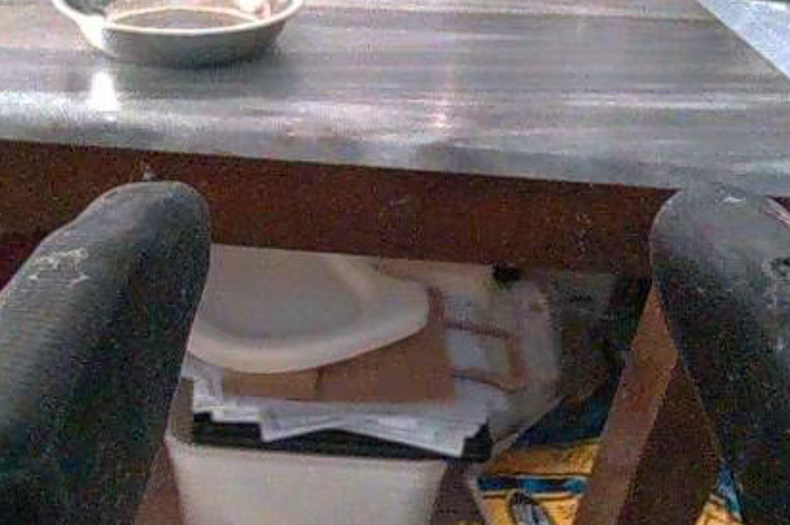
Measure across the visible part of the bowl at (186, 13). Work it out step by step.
True span: about 12.2 cm
Endpoints: (64, 13), (294, 13)
Apparent span = 294 - 64 = 230 px
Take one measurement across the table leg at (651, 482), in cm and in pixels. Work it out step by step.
True span: about 7.7 cm
Endpoints: (597, 464), (704, 500)
Apparent span = sqrt((704 - 597)^2 + (500 - 464)^2) = 113 px
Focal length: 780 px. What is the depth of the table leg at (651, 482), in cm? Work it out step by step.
Distance = focal length * true span / apparent span = 780 * 7.7 / 113 = 53.2 cm
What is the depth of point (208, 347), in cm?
84.3
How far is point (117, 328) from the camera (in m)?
0.069
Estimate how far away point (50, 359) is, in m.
0.062
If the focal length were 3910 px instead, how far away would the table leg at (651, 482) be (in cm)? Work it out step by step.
Distance = focal length * true span / apparent span = 3910 * 7.7 / 113 = 266.4 cm
